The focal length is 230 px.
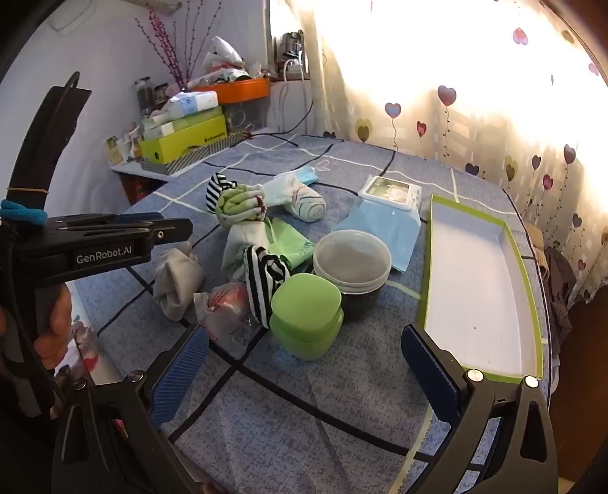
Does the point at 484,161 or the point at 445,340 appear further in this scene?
the point at 484,161

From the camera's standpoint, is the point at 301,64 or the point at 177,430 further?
the point at 301,64

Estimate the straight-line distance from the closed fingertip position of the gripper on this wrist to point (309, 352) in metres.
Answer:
0.06

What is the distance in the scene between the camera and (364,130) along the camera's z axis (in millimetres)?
602

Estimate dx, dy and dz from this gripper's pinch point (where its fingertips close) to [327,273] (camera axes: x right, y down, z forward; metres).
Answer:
(0.019, -0.025, 0.060)

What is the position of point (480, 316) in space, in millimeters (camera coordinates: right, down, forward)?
(203, 66, 206)

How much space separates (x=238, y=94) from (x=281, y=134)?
0.21m

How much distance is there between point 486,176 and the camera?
51.2 centimetres

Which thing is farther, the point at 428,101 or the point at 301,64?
the point at 301,64

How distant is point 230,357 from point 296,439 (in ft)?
0.31

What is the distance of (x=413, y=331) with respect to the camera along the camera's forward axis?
0.09 metres

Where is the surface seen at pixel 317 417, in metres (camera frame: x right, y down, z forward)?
(0.011, 0.125, 0.153)

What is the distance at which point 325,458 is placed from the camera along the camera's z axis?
5.02 inches

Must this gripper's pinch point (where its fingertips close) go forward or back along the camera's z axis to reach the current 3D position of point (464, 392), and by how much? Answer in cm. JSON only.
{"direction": "back", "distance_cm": 7.6}

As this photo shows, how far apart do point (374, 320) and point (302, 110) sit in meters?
0.80

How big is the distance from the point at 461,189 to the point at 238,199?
0.48m

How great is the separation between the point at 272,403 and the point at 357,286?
0.12m

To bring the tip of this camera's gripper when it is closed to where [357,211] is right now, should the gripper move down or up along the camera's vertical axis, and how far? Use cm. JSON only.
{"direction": "up", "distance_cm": 8.7}

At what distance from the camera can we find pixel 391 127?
549mm

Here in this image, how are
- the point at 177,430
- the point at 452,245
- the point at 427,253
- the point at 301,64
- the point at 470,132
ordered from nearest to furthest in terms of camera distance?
the point at 177,430 < the point at 427,253 < the point at 452,245 < the point at 470,132 < the point at 301,64

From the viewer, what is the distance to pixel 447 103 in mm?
466

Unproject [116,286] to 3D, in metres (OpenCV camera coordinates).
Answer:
(-0.265, 0.039, 0.251)

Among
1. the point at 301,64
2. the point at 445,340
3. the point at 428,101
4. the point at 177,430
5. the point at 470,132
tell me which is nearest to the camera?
the point at 177,430

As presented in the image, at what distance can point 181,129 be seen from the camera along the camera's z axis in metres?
0.55

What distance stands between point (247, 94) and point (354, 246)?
0.74m

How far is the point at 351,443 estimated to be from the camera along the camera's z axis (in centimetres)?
13.5

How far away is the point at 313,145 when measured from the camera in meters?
0.59
